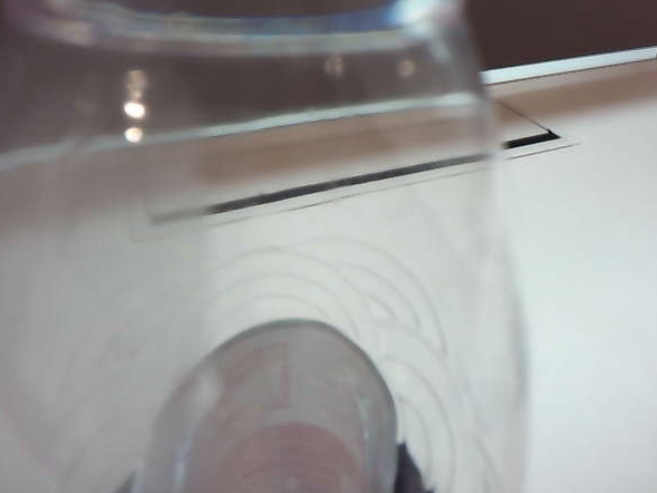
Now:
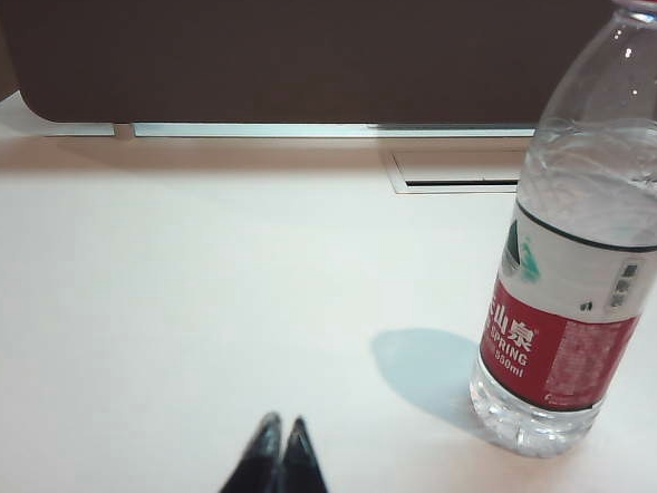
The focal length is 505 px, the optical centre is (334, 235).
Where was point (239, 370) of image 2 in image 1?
out of view
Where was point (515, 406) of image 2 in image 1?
out of view
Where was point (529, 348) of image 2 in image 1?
out of view
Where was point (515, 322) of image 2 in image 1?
out of view
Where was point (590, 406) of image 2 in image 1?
out of view
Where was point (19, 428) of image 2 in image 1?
out of view
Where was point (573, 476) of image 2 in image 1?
out of view
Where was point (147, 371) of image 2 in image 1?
out of view
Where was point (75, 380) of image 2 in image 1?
out of view
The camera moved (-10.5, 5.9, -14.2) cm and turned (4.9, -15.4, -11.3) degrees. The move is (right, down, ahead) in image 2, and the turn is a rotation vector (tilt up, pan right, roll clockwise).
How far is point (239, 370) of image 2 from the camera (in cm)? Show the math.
In image 1: out of view, so can't triangulate
Estimated depth ≈ 30.3 cm
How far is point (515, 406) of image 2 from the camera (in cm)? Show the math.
In image 1: out of view, so can't triangulate
Estimated depth ≈ 24.6 cm
